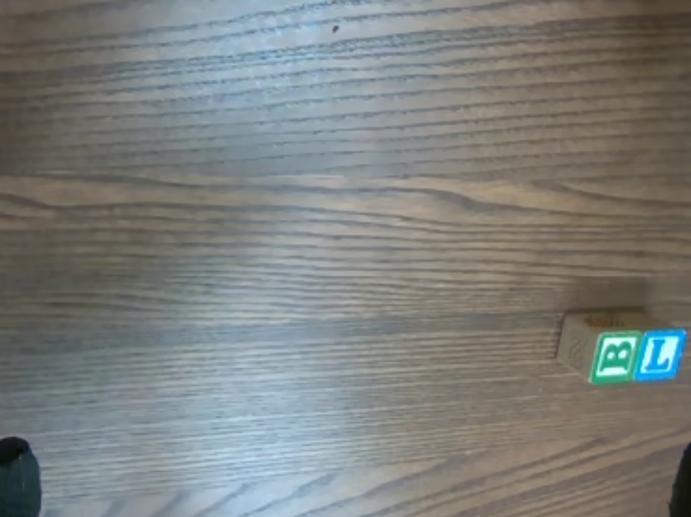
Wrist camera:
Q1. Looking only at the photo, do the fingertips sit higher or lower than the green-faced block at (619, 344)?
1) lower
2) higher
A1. 1

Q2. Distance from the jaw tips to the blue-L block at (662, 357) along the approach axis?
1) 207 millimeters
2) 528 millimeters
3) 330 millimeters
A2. 1

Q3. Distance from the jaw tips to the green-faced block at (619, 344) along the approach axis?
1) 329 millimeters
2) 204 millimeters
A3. 2

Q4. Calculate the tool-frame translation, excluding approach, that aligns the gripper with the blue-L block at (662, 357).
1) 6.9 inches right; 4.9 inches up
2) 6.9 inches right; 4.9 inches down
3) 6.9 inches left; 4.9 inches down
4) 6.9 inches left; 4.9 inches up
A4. 2

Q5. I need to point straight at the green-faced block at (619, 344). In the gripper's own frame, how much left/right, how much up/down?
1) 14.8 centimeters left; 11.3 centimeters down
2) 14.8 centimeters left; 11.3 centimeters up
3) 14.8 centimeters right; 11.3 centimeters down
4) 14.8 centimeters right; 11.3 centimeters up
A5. 3

